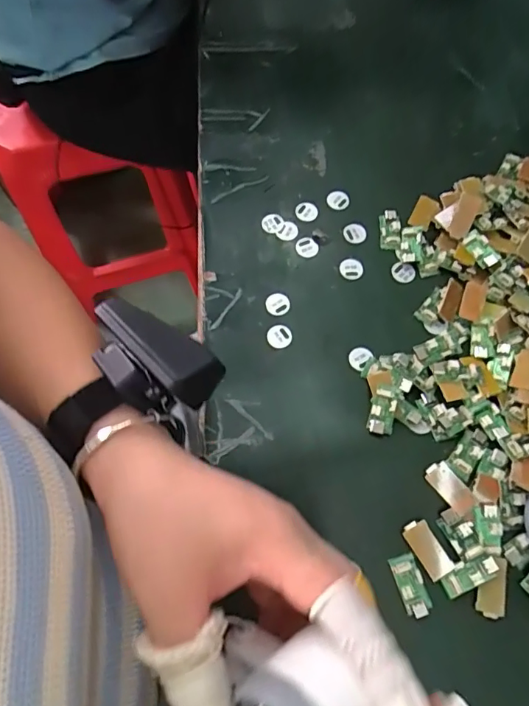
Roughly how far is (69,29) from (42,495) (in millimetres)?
642

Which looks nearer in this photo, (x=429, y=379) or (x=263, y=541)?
(x=263, y=541)

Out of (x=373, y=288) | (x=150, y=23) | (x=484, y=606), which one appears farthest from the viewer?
(x=150, y=23)

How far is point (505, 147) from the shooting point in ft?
1.416

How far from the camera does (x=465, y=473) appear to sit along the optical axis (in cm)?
30.5

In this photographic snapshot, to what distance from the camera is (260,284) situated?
0.368 metres

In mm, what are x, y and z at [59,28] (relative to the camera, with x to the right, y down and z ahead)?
(-253, -400, 619)

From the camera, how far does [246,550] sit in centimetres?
20.4

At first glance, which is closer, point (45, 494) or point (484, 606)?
point (45, 494)

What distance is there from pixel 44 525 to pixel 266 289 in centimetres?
22.4

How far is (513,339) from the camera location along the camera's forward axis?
34.8 cm

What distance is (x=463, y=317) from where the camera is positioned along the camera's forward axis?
357mm

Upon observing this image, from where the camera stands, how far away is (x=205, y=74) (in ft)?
1.566

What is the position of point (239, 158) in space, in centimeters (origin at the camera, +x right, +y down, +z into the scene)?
(-2.1, -16.2, 41.8)

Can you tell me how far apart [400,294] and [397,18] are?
40.8 centimetres

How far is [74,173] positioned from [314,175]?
0.626 metres

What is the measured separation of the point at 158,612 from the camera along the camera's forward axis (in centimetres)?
20.6

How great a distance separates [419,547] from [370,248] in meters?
0.216

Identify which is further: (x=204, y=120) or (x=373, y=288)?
(x=204, y=120)

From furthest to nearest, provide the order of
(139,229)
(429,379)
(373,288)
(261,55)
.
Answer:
(139,229)
(261,55)
(373,288)
(429,379)

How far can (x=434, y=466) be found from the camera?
1.002 ft

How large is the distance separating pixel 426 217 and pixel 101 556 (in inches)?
12.88

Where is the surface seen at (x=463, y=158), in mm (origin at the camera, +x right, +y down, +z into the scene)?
(171, -167, 432)
